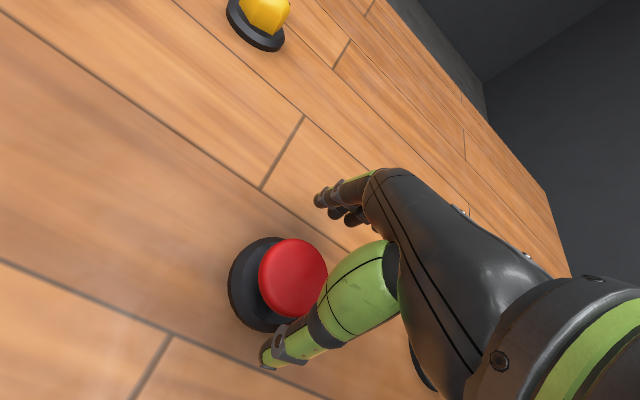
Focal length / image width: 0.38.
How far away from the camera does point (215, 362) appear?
17.6cm

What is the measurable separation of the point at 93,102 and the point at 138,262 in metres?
0.12

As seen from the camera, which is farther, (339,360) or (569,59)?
(569,59)

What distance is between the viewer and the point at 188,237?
0.20 m

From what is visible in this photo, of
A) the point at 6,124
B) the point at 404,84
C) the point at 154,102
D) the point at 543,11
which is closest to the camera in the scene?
the point at 6,124

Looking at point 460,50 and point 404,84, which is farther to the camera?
point 460,50

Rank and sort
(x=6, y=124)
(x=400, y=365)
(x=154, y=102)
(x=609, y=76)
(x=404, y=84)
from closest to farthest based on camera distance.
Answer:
(x=6, y=124) → (x=154, y=102) → (x=400, y=365) → (x=404, y=84) → (x=609, y=76)

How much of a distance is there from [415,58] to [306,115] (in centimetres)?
49.2

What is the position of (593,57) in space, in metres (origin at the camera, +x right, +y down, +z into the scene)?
(3.346, -1.744, 3.187)

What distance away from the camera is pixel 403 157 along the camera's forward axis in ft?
1.43

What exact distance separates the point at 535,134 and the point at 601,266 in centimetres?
183.4

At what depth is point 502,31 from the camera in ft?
13.61

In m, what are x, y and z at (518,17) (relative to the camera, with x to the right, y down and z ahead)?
(3.025, -2.781, 3.970)

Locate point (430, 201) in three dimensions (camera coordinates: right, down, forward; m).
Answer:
(0.044, 0.001, 0.104)

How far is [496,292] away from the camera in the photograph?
0.214 feet

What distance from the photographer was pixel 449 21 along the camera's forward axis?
4.25m

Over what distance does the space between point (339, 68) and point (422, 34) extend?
4065mm

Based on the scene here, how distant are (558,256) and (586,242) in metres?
2.07

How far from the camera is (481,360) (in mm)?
60

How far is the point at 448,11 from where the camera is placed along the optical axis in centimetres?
416.1

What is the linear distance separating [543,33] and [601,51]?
117.0 centimetres

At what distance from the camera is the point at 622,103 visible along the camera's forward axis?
8.516ft

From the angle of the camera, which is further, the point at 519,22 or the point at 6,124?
the point at 519,22
